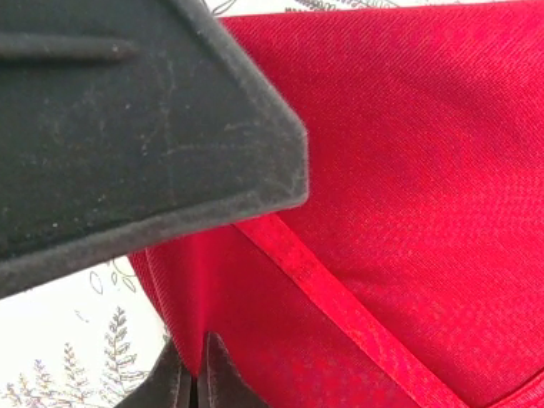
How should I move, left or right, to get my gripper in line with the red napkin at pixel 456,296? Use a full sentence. Relative to my fingers, the red napkin at pixel 456,296 is on my right.
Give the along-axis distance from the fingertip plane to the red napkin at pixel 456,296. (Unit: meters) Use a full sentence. In the gripper's forward direction, the gap from the tips to the red napkin at pixel 456,296 measures 0.008 meters.
